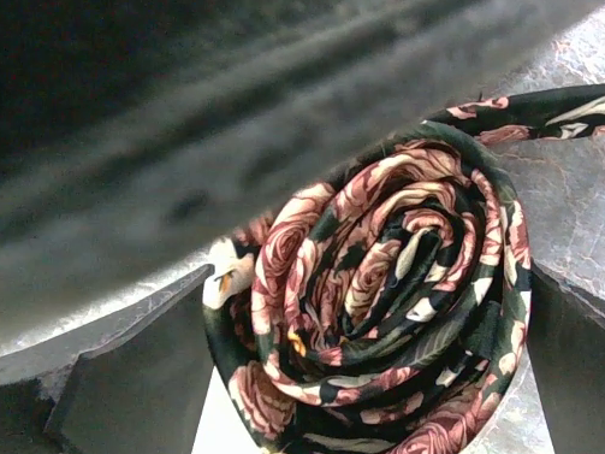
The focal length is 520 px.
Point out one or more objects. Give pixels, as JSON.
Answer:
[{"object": "rolled tie", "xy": [386, 286]}]

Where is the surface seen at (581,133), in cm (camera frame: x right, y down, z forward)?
(8.4, -2.8, 14.6)

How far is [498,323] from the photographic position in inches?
4.25

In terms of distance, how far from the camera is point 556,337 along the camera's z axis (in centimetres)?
11.2

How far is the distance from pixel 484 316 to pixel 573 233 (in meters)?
0.064

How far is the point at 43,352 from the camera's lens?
0.301ft

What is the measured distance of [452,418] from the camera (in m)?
0.103

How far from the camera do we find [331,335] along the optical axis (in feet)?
0.389

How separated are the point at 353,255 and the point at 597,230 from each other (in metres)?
0.085

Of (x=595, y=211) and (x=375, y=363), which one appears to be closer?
(x=375, y=363)

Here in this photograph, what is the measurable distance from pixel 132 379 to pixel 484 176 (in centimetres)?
8.2

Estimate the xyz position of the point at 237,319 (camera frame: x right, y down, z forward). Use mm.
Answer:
(-14, 21, 124)

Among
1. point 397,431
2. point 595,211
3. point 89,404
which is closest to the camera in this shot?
point 89,404

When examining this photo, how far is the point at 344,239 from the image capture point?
0.121 m

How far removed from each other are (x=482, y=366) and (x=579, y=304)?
2.4 cm

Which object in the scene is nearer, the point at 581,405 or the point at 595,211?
the point at 581,405

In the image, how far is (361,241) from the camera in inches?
4.79

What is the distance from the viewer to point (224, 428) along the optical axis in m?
0.196
